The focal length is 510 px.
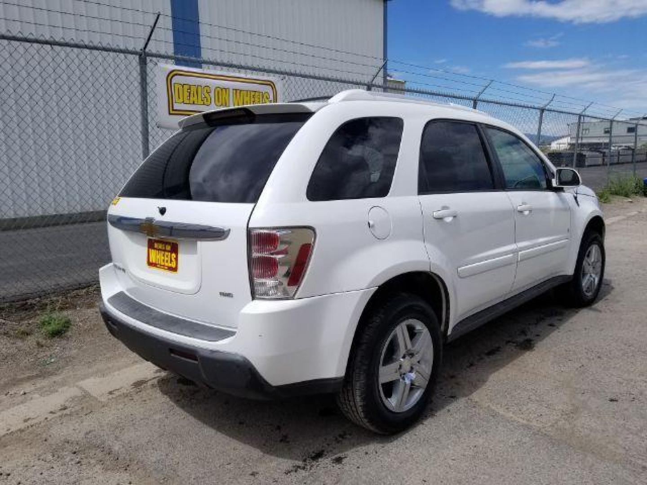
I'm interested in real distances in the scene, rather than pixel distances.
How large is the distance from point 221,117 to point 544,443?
8.07ft

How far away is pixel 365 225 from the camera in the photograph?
2459 millimetres

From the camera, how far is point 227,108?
2770 mm

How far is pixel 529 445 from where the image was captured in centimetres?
263

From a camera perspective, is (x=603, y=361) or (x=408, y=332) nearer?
(x=408, y=332)

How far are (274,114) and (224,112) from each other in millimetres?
346

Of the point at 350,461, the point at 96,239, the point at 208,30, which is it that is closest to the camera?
the point at 350,461

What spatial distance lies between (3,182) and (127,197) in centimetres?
835

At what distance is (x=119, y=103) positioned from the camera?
35.4 ft

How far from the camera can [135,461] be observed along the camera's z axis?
2.59m

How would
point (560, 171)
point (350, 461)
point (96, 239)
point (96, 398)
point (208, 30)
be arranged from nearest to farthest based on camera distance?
point (350, 461) → point (96, 398) → point (560, 171) → point (96, 239) → point (208, 30)

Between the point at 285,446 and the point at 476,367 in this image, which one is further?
the point at 476,367

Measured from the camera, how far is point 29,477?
2486 millimetres

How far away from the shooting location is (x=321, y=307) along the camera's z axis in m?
2.28

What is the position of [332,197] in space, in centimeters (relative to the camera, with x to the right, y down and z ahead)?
(4, -21, 241)

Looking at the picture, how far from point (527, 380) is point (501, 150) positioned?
1646 mm

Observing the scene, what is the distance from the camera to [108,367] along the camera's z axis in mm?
3705

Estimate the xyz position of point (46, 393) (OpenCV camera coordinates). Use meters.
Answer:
(-1.80, 0.98, 3.33)

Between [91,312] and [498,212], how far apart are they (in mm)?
3599

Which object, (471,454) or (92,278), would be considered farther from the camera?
(92,278)

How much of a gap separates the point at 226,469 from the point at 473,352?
2118 mm

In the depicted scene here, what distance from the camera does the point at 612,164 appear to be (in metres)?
16.9

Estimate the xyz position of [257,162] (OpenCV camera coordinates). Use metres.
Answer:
(-0.31, -0.38, 2.44)
